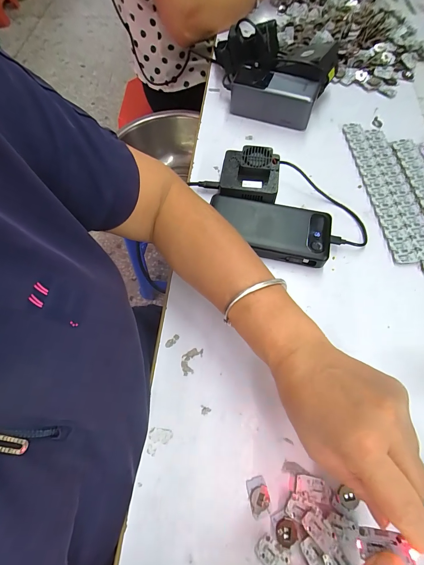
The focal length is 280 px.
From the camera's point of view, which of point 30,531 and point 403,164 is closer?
point 30,531

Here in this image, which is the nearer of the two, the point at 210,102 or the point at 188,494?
the point at 188,494

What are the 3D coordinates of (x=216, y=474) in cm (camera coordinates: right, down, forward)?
(0.4, 18.1, 26.2)

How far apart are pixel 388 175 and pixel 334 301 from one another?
22.2cm

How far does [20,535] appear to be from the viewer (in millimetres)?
152

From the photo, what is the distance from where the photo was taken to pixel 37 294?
170 mm

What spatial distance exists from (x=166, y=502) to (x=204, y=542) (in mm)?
44

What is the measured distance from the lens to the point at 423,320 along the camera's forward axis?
12.91 inches

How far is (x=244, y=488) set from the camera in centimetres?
25.6

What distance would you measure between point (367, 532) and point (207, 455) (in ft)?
0.452

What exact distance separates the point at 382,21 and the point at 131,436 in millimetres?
845

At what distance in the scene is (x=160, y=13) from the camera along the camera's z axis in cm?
59.1

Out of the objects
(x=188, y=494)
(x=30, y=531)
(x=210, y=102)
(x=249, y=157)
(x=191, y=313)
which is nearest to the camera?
(x=30, y=531)

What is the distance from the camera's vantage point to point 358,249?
358mm

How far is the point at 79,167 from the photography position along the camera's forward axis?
19.8 centimetres

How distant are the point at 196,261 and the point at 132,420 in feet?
0.499

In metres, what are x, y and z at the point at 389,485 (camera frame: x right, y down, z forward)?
(0.098, 0.111, 0.153)

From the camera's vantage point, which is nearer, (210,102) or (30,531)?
(30,531)

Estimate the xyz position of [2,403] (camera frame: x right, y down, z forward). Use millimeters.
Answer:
(-118, 68, 157)

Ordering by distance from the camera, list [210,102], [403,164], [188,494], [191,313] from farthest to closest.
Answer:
1. [210,102]
2. [403,164]
3. [191,313]
4. [188,494]

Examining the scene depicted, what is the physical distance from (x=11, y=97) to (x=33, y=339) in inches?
5.56

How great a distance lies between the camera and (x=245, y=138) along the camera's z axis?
452 mm

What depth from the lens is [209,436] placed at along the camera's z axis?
27.6 cm
